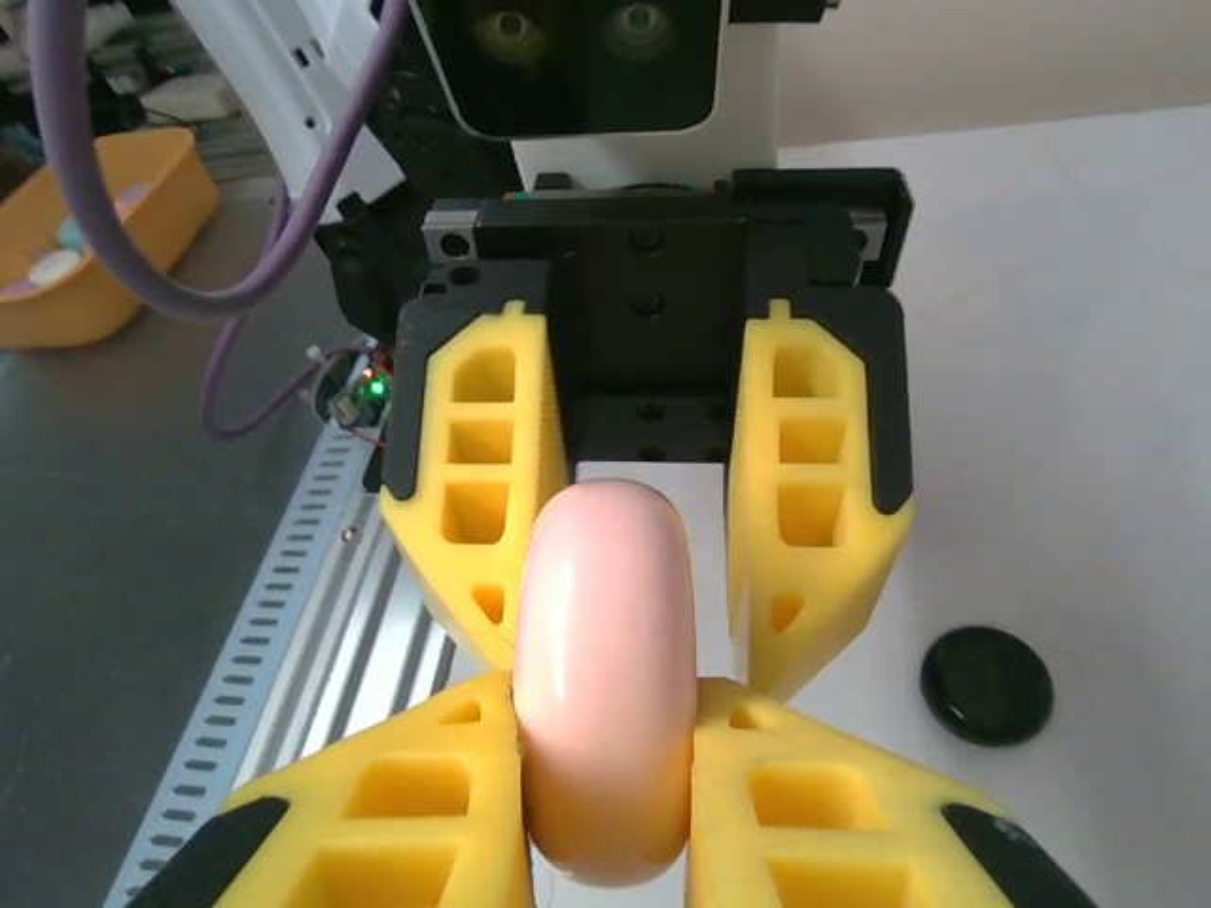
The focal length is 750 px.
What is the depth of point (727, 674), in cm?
33.6
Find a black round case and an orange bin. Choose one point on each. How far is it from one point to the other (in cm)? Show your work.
Black round case: at (986, 683), depth ≈ 29.5 cm
Orange bin: at (159, 212), depth ≈ 63.0 cm
Offset in the image plane ≈ 61.0 cm
Depth offset = 63.0 − 29.5 = 33.5 cm
Distance = √(offset in the image plane² + depth offset²) = √(61.0² + 33.5²) = 69.6 cm
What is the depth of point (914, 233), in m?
0.497
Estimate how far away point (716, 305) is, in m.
0.147
